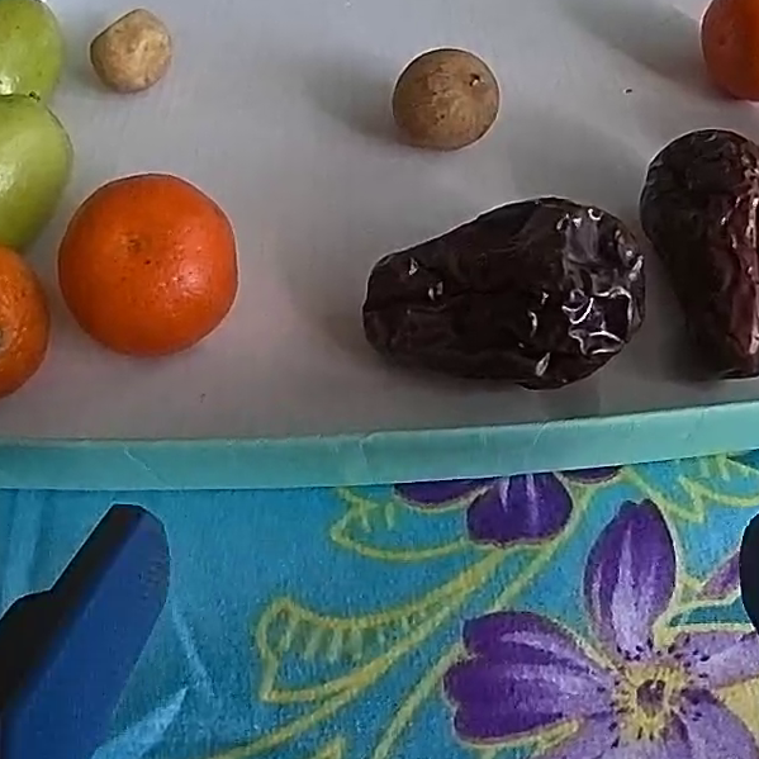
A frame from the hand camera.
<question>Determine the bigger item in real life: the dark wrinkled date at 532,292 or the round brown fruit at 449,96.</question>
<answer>dark wrinkled date</answer>
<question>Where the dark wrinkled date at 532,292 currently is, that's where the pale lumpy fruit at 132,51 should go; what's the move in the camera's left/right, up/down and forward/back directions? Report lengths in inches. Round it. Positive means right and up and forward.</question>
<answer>(+4, -3, -2)</answer>
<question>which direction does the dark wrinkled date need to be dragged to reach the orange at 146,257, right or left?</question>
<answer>left</answer>
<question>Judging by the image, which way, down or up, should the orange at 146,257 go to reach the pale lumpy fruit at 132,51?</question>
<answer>up</answer>
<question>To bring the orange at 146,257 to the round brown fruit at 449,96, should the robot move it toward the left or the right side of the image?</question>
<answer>right</answer>
